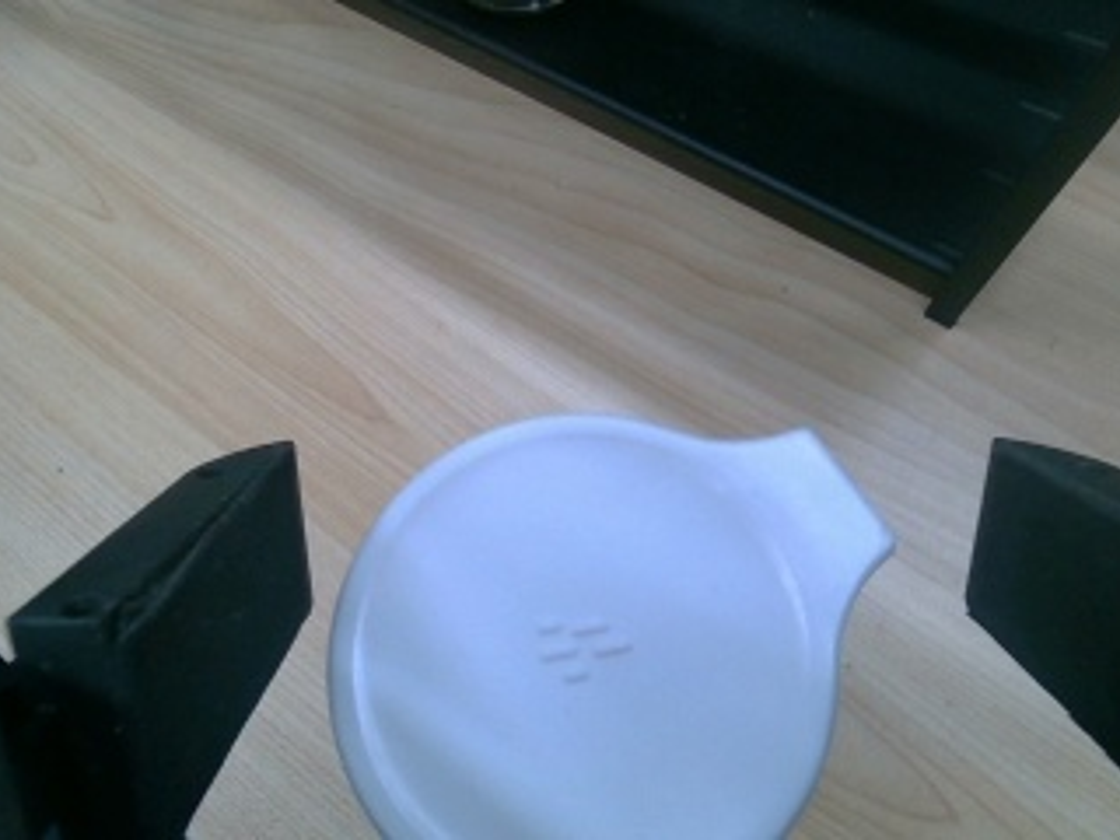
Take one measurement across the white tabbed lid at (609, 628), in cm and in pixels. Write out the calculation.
True span ≈ 5.9 cm
Edges: (334, 628), (838, 628)
Span in the image = 838 − 334 = 504 px
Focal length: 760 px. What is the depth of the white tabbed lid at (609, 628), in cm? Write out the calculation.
Depth = focal length × true span ÷ span in the image = 760 × 5.9 ÷ 504 = 8.9 cm
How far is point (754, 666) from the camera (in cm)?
8.6
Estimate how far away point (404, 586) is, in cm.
9.2
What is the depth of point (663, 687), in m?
0.086
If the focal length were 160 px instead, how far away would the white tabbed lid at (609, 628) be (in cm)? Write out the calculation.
Depth = focal length × true span ÷ span in the image = 160 × 5.9 ÷ 504 = 1.9 cm
